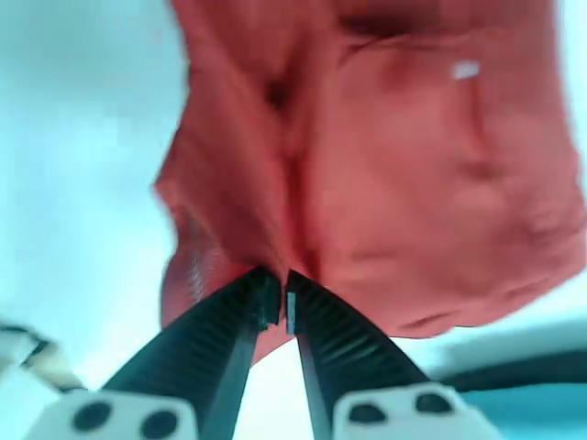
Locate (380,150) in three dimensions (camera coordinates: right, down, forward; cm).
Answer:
(3.1, -2.8, 16.4)

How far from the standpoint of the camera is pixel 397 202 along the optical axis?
6.85 inches

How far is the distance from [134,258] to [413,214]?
133 millimetres

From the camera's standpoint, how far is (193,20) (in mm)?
148

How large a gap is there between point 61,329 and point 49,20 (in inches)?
6.06

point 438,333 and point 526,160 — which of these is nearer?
point 526,160

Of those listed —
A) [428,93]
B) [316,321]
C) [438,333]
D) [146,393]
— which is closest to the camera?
[146,393]

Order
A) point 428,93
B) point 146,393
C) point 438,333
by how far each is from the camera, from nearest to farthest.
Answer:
point 146,393 → point 428,93 → point 438,333

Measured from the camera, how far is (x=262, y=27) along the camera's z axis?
0.479 feet

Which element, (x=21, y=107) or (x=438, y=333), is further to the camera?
(x=438, y=333)

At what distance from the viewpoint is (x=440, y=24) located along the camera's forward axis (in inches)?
5.66

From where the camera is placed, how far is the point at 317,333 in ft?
0.331

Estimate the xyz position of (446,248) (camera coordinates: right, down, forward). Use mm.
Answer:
(64, 13, 183)

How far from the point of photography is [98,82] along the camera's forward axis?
165 mm

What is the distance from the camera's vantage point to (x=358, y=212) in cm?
17.3

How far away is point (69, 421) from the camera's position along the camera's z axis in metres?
0.070

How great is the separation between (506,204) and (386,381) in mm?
119

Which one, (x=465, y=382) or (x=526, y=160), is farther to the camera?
(x=465, y=382)

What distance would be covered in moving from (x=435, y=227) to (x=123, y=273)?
15.1cm

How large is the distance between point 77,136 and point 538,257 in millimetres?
204

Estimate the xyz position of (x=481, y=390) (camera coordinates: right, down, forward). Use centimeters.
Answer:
(9.1, 8.6, 21.0)

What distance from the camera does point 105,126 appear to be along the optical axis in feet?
0.567

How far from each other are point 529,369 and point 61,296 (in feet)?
0.820
